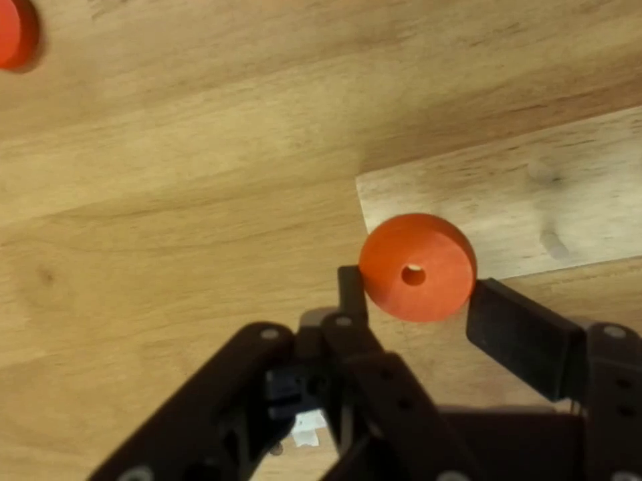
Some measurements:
Query: So how far away from us is point <103, 170> in this picture, in cm? Reply in plain English.
Result: Its depth is about 24.1 cm.
Query: What's the spatial distance between point <209, 25> and point <358, 41>, in cm? Reply in plain English.
Result: I'd say 6.5 cm.
Query: Estimate the camera's range to point <209, 25>. Answer in cm. Reply in plain English.
Result: Around 21.0 cm.
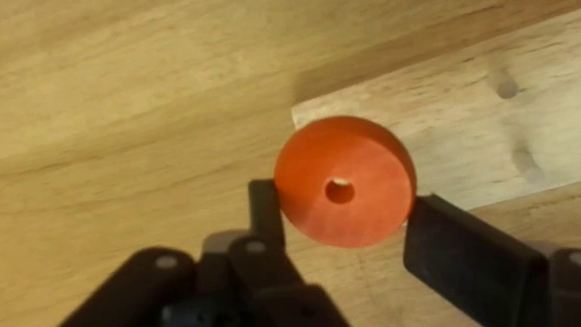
Query: So how far away from us is point <361, 256> in this picture, in cm? Reply in plain English.
Result: Its depth is about 23.6 cm.
Query: What's the spatial distance between point <257, 49> and point <241, 278>, in cm? Reply in plain English.
Result: I'd say 12.3 cm.
Query: Estimate the camera's range to point <257, 49>. Answer in cm. Reply in plain English.
Result: Around 21.9 cm.
